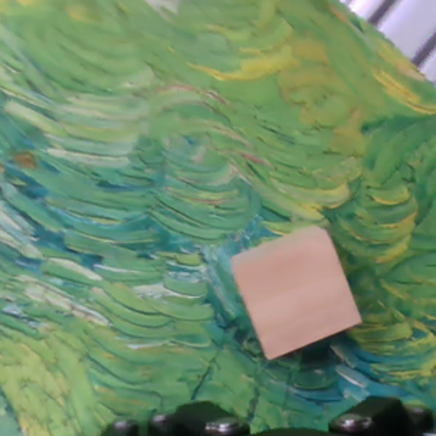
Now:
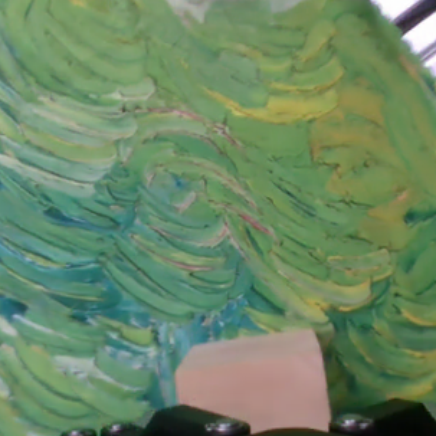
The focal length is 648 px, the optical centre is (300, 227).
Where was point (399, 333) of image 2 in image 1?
[375, 214]
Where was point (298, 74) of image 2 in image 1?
[259, 38]
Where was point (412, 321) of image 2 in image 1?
[383, 203]
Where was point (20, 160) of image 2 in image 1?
[67, 149]
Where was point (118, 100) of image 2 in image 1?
[129, 87]
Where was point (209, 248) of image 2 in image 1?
[224, 184]
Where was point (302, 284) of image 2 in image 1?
[298, 194]
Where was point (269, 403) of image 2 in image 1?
[300, 276]
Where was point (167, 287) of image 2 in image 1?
[201, 219]
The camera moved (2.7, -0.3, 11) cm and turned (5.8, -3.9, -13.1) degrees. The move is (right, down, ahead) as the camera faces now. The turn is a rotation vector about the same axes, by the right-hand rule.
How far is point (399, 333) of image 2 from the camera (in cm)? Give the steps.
In image 1: (375, 214)
Lens distortion: small
Corrected for the turn = (375, 214) rotated by (-5.8, 3.9, 13.1) degrees = (414, 302)
Shift in y = 302 - 333 = -31 px
Pixels from centre = 302 - 227 = 75 px
Depth = (focal length * move down - pixels from centre * move ahead) / shift = (648 * (-0.3) - 75 * 11) / (-31) = (-194.4 - 825) / (-31) = -1019.4 / (-31) = 32.9 cm
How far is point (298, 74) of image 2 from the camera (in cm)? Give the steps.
In image 1: (259, 38)
Lens distortion: small
Corrected for the turn = (259, 38) rotated by (-5.8, 3.9, 13.1) degrees = (339, 108)
Shift in x = 339 - 298 = 41 px
Pixels from centre = 339 - 300 = 39 px
Depth = (focal length * move right - pixels from centre * move ahead) / shift = (648 * 2.7 - 39 * 11) / 41 = (1749.6 - 429) / 41 = 1320.6 / 41 = 32.2 cm
